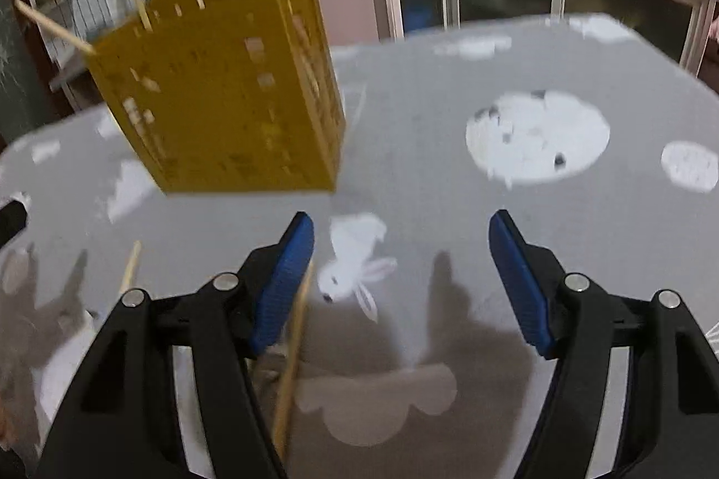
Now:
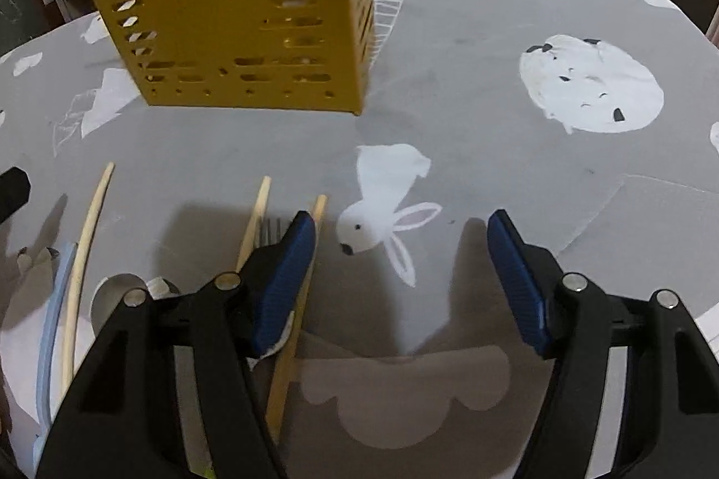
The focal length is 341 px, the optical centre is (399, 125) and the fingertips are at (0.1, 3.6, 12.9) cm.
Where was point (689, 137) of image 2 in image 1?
[637, 165]
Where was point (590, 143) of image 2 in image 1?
[530, 193]
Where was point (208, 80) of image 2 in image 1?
[210, 172]
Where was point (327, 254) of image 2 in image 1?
[313, 301]
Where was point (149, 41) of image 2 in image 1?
[158, 141]
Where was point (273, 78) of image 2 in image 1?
[261, 169]
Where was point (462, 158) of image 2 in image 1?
[416, 219]
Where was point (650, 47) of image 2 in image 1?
[601, 85]
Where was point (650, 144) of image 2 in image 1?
[594, 181]
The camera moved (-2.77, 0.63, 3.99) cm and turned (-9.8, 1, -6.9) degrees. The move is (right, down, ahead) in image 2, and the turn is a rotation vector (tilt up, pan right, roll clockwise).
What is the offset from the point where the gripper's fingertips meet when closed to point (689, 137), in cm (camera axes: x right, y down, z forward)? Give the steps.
In image 1: (637, 165)
Lens distortion: too large to triangulate
Depth by eye ≈ 16.1 cm
Right of the camera ≈ 18.8 cm
Down from the camera ≈ 0.8 cm
Offset = (right, down, depth) - fingertips = (18.8, 0.8, 16.1) - (0.1, 3.6, 12.9) = (18.7, -2.8, 3.2) cm
Would the fingertips close on that exact spot? no
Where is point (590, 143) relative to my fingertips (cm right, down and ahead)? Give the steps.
In image 1: (530, 193)
Lens distortion: too large to triangulate
Depth by eye ≈ 15.9 cm
Right of the camera ≈ 10.0 cm
Down from the camera ≈ 0.9 cm
Offset = (right, down, depth) - fingertips = (10.0, 0.9, 15.9) - (0.1, 3.6, 12.9) = (9.9, -2.7, 3.0) cm
Would the fingertips close on that exact spot? no
